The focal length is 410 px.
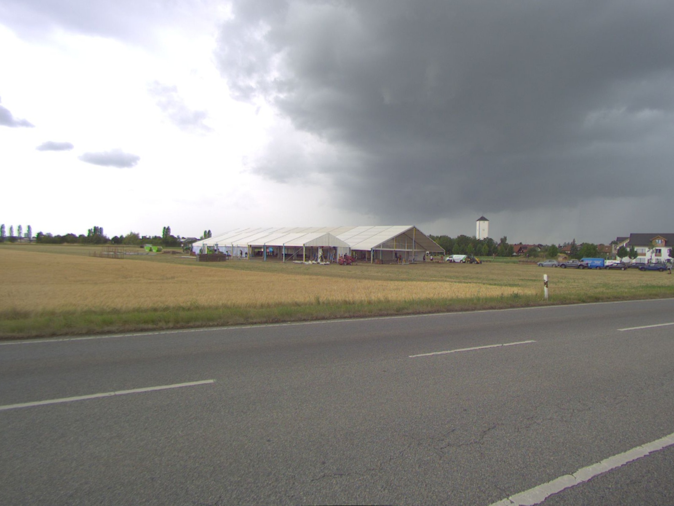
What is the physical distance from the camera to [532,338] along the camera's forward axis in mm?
7632

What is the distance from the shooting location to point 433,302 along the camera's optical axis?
12354mm

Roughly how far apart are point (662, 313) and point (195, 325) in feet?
40.8

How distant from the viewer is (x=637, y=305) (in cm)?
1353

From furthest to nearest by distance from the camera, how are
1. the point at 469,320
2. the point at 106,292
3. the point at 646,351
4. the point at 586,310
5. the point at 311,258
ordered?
the point at 311,258, the point at 106,292, the point at 586,310, the point at 469,320, the point at 646,351

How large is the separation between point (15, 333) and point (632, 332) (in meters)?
11.9

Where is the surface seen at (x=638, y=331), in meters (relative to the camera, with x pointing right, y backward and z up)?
(6.33, -8.43, -1.59)

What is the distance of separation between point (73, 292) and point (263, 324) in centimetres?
791

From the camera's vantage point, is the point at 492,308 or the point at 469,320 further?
the point at 492,308

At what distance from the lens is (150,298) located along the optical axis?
497 inches

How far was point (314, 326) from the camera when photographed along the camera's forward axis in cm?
887

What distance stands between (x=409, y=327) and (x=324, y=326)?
72.0 inches

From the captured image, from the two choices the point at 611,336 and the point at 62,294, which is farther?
the point at 62,294

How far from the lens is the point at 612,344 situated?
23.4 ft

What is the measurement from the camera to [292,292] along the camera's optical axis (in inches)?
608

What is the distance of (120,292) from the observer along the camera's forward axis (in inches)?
551

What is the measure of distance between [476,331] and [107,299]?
401 inches

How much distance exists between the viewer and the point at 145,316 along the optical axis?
356 inches

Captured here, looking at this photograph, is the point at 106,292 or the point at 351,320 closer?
the point at 351,320

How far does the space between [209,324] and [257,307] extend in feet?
6.64

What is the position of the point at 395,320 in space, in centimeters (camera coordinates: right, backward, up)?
(138, -971, -153)

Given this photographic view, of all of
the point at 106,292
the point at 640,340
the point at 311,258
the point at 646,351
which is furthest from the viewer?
the point at 311,258

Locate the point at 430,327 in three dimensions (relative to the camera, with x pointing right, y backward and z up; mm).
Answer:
(2013, -8855, -1532)
